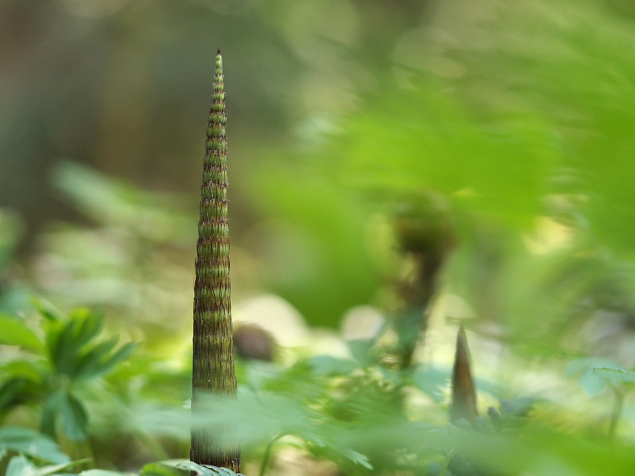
The segment joining the palmate green leaf at pixel (72, 337) and the plant stem at pixel (616, 411) has a length of 30 cm.
From the lens, the spot at pixel (66, 366) is about 47 cm away.
From where the picture was taken, the pointed tip of shoot at pixel (463, 382) is about 40 cm away.
Between the plant stem at pixel (616, 411) and the spot at pixel (607, 42), the greater distance from the camera belongs to the plant stem at pixel (616, 411).
